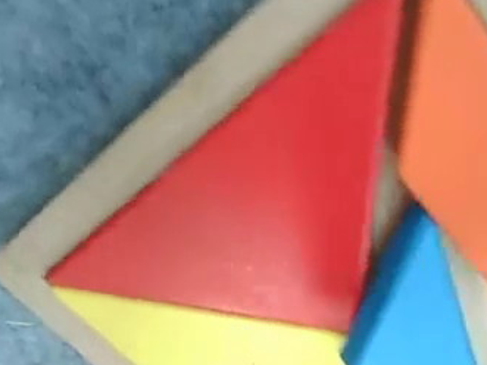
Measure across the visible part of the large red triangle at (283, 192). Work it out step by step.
Actual span ≈ 4.0 cm
Edge pixels: (222, 122), (362, 282)
Apparent span = √((362 - 222)² + (282 - 122)²) = 213 px
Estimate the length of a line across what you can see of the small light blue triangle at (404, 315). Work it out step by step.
Actual span ≈ 2.2 cm
Edge pixels: (352, 330), (458, 301)
Apparent span = √((458 - 352)² + (330 - 301)²) = 110 px
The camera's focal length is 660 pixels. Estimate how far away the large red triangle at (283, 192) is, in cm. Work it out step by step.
Distance from the camera = focal length · actual span / apparent span = 660 · 4.0 / 213 = 12.4 cm
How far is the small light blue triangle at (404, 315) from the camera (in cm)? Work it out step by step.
Distance from the camera = focal length · actual span / apparent span = 660 · 2.2 / 110 = 13.2 cm
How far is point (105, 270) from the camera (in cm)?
13.9
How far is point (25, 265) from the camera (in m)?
0.144
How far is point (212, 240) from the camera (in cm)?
13.0
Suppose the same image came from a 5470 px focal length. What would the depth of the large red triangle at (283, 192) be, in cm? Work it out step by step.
Distance from the camera = focal length · actual span / apparent span = 5470 · 4.0 / 213 = 102.7 cm
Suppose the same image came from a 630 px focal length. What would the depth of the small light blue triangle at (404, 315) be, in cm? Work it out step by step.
Distance from the camera = focal length · actual span / apparent span = 630 · 2.2 / 110 = 12.6 cm
